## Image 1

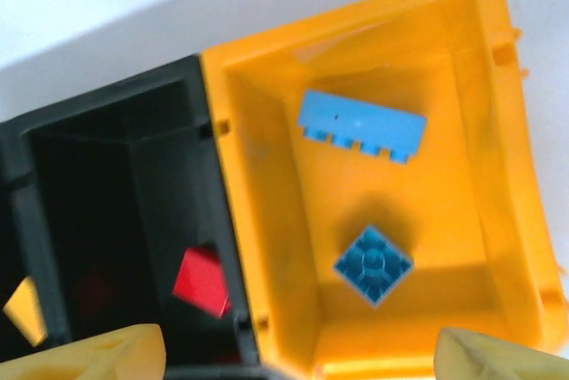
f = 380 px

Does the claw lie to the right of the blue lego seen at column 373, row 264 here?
no
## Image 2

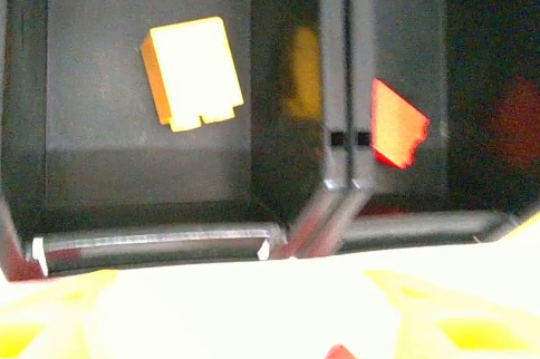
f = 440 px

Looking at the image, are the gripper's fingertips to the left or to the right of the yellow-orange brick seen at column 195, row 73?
right
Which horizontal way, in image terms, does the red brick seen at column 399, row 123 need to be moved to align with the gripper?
left
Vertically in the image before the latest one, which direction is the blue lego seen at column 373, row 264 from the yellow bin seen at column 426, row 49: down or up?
down
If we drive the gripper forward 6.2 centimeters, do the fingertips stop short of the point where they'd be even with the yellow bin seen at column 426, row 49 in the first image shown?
yes
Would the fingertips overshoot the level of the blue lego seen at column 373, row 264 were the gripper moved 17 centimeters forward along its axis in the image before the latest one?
yes
